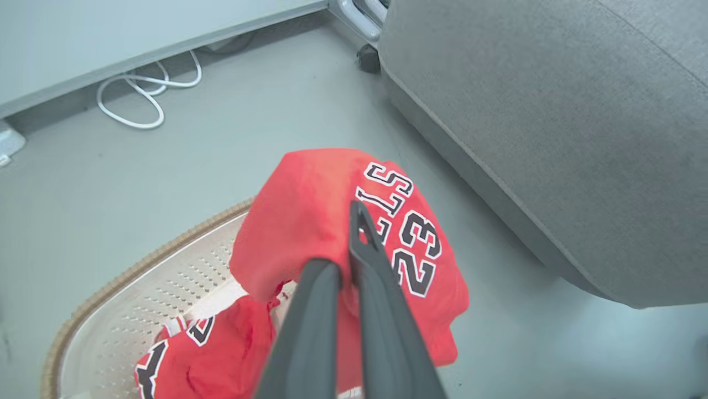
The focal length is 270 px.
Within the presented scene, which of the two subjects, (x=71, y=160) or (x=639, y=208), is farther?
(x=71, y=160)

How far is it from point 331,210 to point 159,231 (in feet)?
1.411

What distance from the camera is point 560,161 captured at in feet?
1.003

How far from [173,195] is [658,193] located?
613mm

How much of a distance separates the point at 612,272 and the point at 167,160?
663 mm

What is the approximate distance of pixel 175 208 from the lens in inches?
16.69

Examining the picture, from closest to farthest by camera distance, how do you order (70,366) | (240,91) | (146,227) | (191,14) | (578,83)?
(70,366)
(578,83)
(146,227)
(191,14)
(240,91)

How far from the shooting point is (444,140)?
0.447 m

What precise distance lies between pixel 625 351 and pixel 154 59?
961mm

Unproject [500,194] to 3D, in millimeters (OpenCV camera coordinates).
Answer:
(219, 4, 405)

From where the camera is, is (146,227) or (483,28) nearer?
(483,28)

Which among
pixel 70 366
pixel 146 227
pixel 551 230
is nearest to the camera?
pixel 70 366

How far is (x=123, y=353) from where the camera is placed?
0.264 meters

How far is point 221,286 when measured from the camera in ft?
1.178

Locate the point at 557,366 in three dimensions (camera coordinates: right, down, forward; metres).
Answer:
(0.315, 0.272, 0.404)

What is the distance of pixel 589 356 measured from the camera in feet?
1.367

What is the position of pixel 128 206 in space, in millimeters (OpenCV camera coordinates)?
(-353, 24, 413)

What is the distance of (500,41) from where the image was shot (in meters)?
0.301

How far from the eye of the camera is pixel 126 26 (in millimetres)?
407

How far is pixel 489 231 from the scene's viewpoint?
49.1 centimetres

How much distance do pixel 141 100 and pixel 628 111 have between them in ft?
2.344

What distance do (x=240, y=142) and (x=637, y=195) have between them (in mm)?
554

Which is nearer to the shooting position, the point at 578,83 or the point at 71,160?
the point at 578,83
